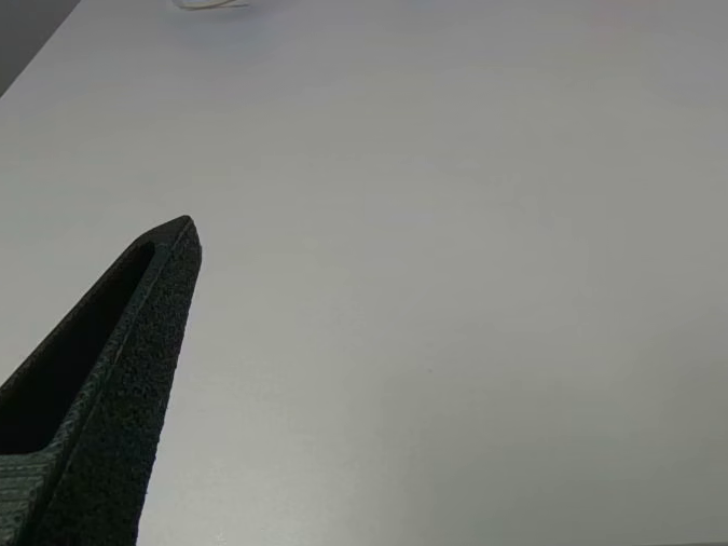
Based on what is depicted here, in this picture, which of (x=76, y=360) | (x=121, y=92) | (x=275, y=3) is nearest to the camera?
(x=76, y=360)

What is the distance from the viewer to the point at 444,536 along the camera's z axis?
8.45 inches

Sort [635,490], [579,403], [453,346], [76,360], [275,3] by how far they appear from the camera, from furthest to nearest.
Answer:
1. [275,3]
2. [453,346]
3. [579,403]
4. [635,490]
5. [76,360]

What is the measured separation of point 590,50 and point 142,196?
0.266 metres

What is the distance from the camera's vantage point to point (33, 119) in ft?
1.413

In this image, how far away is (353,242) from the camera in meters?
0.314

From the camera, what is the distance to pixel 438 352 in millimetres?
264

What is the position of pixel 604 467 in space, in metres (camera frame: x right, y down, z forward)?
(0.078, 0.063, 0.221)

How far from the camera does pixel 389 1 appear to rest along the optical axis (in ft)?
1.583

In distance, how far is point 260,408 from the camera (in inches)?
10.24

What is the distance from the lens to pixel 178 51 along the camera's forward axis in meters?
0.469

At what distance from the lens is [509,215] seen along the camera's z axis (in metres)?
0.311

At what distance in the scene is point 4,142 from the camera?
417 millimetres

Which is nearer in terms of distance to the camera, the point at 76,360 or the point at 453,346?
the point at 76,360

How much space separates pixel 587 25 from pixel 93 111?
1.006 ft

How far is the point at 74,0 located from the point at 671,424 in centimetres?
80.6

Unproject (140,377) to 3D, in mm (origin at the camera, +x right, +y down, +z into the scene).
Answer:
(-30, 14, 98)

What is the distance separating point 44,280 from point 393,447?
0.186 metres

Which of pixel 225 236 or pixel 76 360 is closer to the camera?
pixel 76 360

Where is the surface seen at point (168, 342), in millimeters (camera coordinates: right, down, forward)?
(-29, 11, 109)

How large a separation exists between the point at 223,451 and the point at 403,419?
0.209ft

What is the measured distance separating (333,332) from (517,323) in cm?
7.2

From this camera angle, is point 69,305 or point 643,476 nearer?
point 643,476
